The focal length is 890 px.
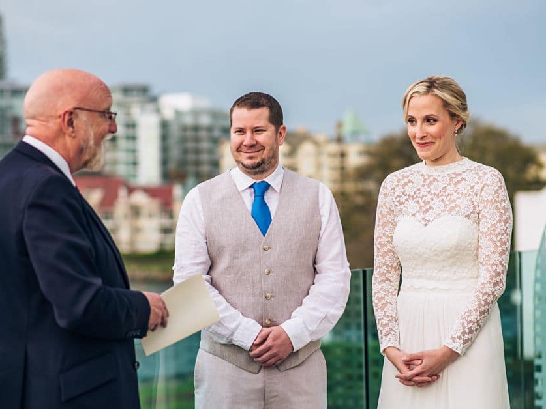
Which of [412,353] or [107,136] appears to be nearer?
[107,136]

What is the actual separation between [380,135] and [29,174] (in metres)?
47.5

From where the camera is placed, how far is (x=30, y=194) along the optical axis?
78.6 inches

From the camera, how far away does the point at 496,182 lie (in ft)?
8.68

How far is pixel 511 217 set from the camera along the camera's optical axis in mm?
2626

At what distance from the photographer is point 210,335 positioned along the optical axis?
2717mm

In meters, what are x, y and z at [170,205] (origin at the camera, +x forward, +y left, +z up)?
(67.09, 7.70, -0.07)

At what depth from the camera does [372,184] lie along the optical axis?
44.8m

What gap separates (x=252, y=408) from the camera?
2679 mm

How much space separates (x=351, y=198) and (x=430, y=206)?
4241 centimetres

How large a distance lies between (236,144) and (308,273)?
451 millimetres

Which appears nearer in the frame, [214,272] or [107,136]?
[107,136]

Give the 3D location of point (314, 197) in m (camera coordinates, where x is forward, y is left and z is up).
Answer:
(2.78, -0.13, 0.02)

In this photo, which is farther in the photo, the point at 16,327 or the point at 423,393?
the point at 423,393

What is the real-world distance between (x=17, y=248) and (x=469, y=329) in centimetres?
134

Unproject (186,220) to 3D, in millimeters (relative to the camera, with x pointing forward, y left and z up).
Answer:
(2731, 264, -49)

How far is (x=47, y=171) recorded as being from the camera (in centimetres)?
203

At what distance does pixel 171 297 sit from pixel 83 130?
476mm

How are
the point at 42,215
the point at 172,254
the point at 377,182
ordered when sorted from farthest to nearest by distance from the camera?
the point at 172,254, the point at 377,182, the point at 42,215

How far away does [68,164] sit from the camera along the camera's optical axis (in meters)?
2.12

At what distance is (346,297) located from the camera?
2796mm

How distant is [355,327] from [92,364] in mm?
1812

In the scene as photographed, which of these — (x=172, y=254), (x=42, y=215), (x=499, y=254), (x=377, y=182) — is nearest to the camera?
(x=42, y=215)
